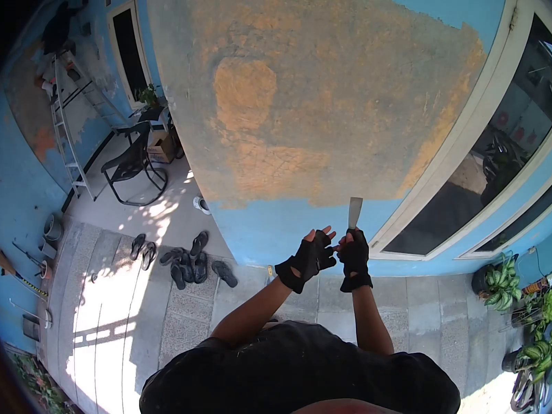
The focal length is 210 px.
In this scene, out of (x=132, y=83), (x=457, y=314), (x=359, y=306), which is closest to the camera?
(x=359, y=306)

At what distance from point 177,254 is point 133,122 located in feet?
5.586

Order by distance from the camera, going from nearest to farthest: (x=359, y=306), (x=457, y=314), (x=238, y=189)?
(x=359, y=306), (x=238, y=189), (x=457, y=314)

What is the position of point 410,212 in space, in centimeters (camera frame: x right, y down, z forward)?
(58.7, 2.7, 80.1)

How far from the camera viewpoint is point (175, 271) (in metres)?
1.579

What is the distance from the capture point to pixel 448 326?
4.118 ft

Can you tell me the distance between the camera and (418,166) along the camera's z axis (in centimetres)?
57.3

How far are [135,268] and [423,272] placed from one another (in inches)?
99.96

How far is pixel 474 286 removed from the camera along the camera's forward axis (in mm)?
1380

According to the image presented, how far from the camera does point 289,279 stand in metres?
0.503

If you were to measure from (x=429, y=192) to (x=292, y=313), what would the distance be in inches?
49.47

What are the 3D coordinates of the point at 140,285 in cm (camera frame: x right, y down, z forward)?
(-120.9, 68.3, 150.1)

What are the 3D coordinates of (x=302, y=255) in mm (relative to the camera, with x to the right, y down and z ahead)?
(65, 119, 507)

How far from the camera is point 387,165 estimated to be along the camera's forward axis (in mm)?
604

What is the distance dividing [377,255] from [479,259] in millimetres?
1189

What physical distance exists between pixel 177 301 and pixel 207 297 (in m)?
0.278

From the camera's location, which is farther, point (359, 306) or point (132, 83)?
point (132, 83)

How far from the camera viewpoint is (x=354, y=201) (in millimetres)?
587

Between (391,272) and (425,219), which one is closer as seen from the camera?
(391,272)

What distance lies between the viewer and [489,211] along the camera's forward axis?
2.106 ft

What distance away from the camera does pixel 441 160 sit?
0.523m

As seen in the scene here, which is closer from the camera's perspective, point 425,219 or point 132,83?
point 425,219

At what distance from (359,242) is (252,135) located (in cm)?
42.4
